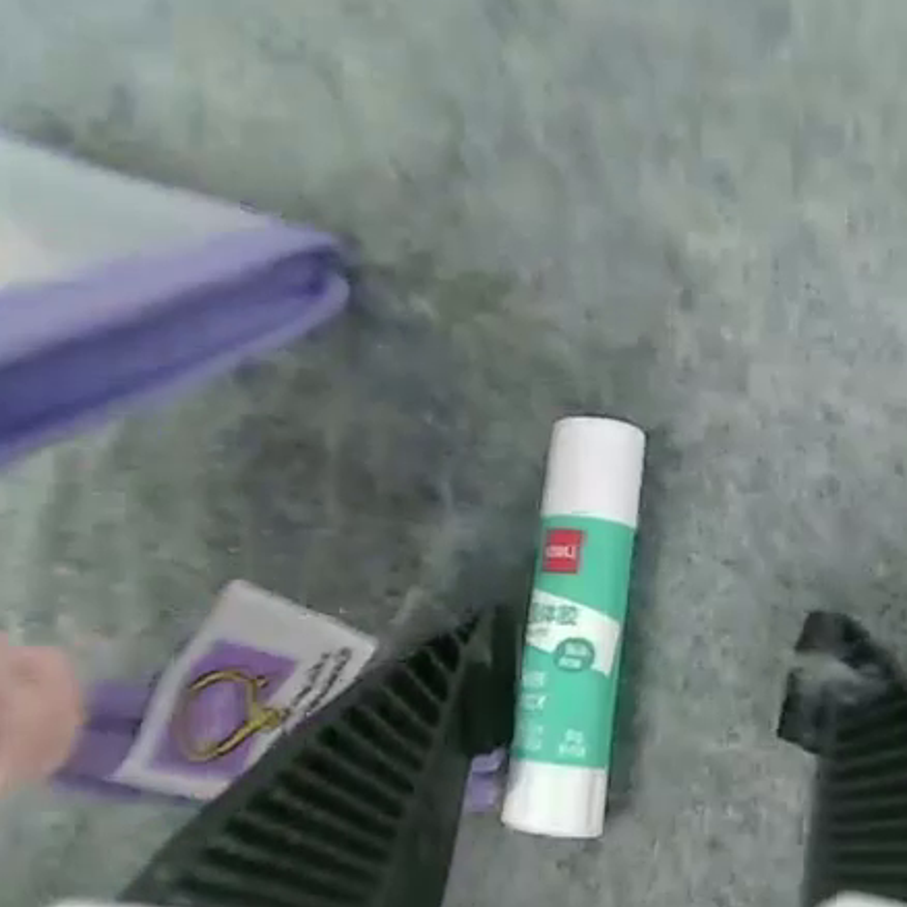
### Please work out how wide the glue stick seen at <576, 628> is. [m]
It's about 0.02 meters across.

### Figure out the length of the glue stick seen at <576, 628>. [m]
Best guess, 0.08 meters.

